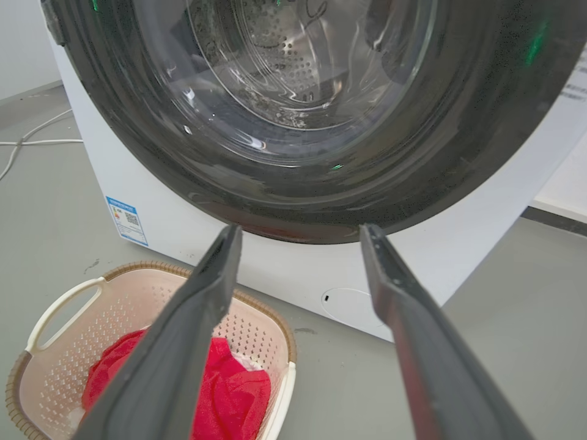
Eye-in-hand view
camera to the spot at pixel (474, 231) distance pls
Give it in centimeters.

The depth is 34.7 cm.

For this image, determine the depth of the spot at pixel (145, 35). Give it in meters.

About 0.330 m from the camera.

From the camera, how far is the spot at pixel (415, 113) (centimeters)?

The camera is 26.9 cm from the spot at pixel (415, 113).

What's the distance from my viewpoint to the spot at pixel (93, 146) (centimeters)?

I'd say 48.5 cm.

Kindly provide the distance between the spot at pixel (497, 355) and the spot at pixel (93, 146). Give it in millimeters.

Around 825 mm, point to point.

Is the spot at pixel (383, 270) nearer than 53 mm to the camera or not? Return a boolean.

false

